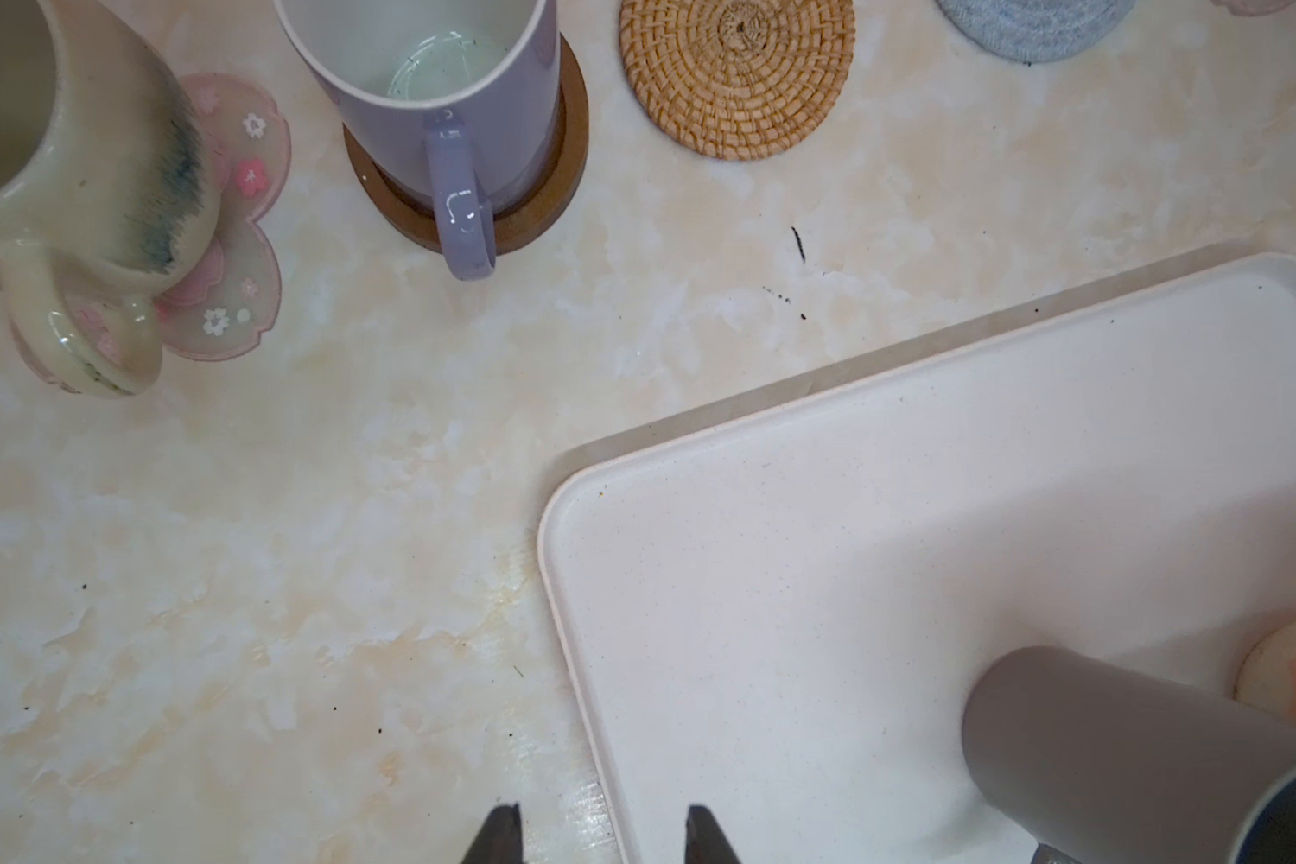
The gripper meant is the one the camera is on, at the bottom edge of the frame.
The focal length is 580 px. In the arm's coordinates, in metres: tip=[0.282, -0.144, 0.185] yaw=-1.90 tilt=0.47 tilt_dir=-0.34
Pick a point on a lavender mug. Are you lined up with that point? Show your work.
Lavender mug: at (437, 107)
Going straight down, the gripper lands at: (592, 623)
Gap right in the image ≈ -0.046 m
Gap up in the image ≈ 0.165 m
Image right, in the arm's axes = (cos(yaw), sin(yaw)) = (cos(-1.90), sin(-1.90)) = (-0.323, -0.946)
Image up, in the arm's axes = (-sin(yaw), cos(yaw)) = (0.946, -0.323)
Move = gap right × image right + gap up × image up = -0.046 × (-0.323, -0.946) + 0.165 × (0.946, -0.323) = (0.171, -0.010) m
Goal = tip + move = (0.282, -0.144) + (0.171, -0.010) = (0.453, -0.154) m
Distance to move = √(0.171² + (-0.010)²) = 0.171 m
Lined up (within 0.02 m)? 0.171 ≥ 0.02, so no
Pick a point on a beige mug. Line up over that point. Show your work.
Beige mug: at (57, 147)
Going straight down, the gripper lands at: (592, 623)
Gap right in the image ≈ -0.161 m
Gap up in the image ≈ 0.154 m
Image right, in the arm's axes = (cos(yaw), sin(yaw)) = (cos(-1.90), sin(-1.90)) = (-0.323, -0.946)
Image up, in the arm's axes = (-sin(yaw), cos(yaw)) = (0.946, -0.323)
Move = gap right × image right + gap up × image up = -0.161 × (-0.323, -0.946) + 0.154 × (0.946, -0.323) = (0.198, 0.103) m
Goal = tip + move = (0.282, -0.144) + (0.198, 0.103) = (0.480, -0.041) m
Distance to move = √(0.198² + 0.103²) = 0.223 m
Already lined up (within 0.02 m)? 0.223 ≥ 0.02, so no
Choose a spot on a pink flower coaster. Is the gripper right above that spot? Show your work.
Pink flower coaster: at (219, 308)
Going straight down, the gripper lands at: (592, 623)
Gap right in the image ≈ -0.168 m
Gap up in the image ≈ 0.136 m
Image right, in the arm's axes = (cos(yaw), sin(yaw)) = (cos(-1.90), sin(-1.90)) = (-0.323, -0.946)
Image up, in the arm's axes = (-sin(yaw), cos(yaw)) = (0.946, -0.323)
Move = gap right × image right + gap up × image up = -0.168 × (-0.323, -0.946) + 0.136 × (0.946, -0.323) = (0.183, 0.115) m
Goal = tip + move = (0.282, -0.144) + (0.183, 0.115) = (0.465, -0.029) m
Distance to move = √(0.183² + 0.115²) = 0.216 m
Lined up (within 0.02 m)? 0.216 ≥ 0.02, so no
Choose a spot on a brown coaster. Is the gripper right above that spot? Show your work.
Brown coaster: at (737, 64)
Going straight down, the gripper lands at: (592, 623)
Gap right in the image ≈ 0.068 m
Gap up in the image ≈ 0.240 m
Image right, in the arm's axes = (cos(yaw), sin(yaw)) = (cos(-1.90), sin(-1.90)) = (-0.323, -0.946)
Image up, in the arm's axes = (-sin(yaw), cos(yaw)) = (0.946, -0.323)
Move = gap right × image right + gap up × image up = 0.068 × (-0.323, -0.946) + 0.240 × (0.946, -0.323) = (0.205, -0.142) m
Goal = tip + move = (0.282, -0.144) + (0.205, -0.142) = (0.487, -0.286) m
Distance to move = √(0.205² + (-0.142)²) = 0.249 m
Lined up (within 0.02 m)? 0.249 ≥ 0.02, so no
